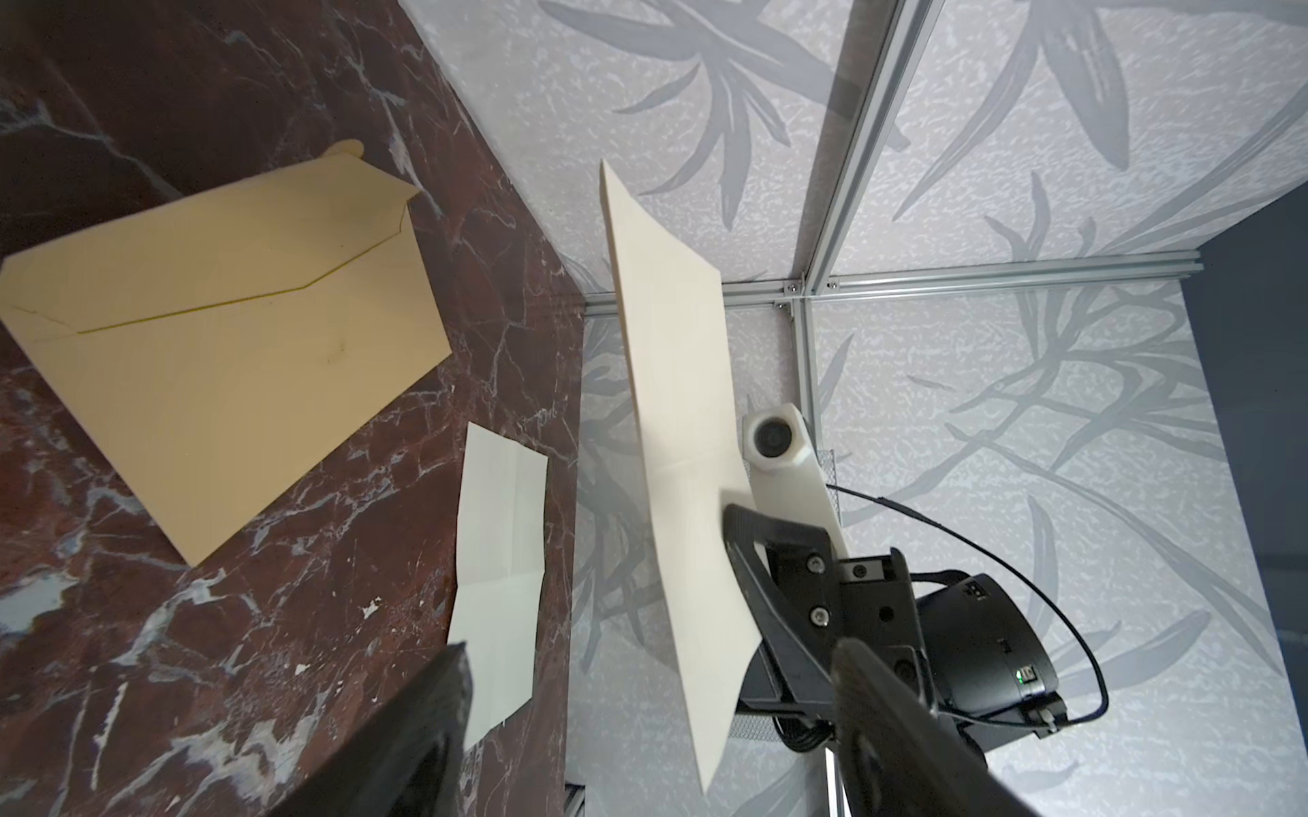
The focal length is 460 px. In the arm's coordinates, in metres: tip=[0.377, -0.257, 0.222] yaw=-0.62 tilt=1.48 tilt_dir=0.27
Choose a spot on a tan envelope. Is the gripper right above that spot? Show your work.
Tan envelope: pixel (212, 353)
Going straight down, the gripper lands: left of the picture
Offset right in the picture: about 0.041 m
Offset up in the picture: about 0.111 m
Picture right, in the arm's axes = (cos(yaw), sin(yaw)) = (cos(-0.62), sin(-0.62)) = (0.814, -0.581)
Picture up, in the arm's axes = (-sin(yaw), cos(yaw)) = (0.581, 0.814)
Move = offset right * picture right + offset up * picture up = 0.041 * (0.814, -0.581) + 0.111 * (0.581, 0.814) = (0.098, 0.067) m
New position = tip + move = (0.377, -0.257) + (0.098, 0.067) = (0.475, -0.190) m
Length of the move = sqrt(0.098^2 + 0.067^2) = 0.119 m
Lined up (within 0.02 m)? 0.119 >= 0.02, so no
